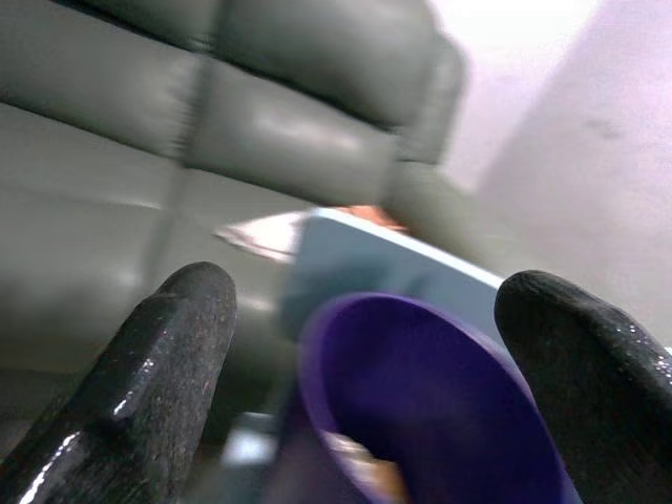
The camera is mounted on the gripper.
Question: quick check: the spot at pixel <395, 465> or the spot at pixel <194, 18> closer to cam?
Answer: Looks like the spot at pixel <395, 465>.

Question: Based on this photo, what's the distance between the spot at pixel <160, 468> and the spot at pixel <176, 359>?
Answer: Close to 0.7 inches.

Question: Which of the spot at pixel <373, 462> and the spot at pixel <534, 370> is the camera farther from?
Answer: The spot at pixel <373, 462>.

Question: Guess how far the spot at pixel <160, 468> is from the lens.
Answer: 2.5 inches.

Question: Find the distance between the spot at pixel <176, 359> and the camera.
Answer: About 2.6 inches from the camera.

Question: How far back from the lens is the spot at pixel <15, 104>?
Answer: About 32.3 inches from the camera.

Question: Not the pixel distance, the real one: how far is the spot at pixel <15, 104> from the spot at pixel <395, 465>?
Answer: Approximately 37.3 inches.

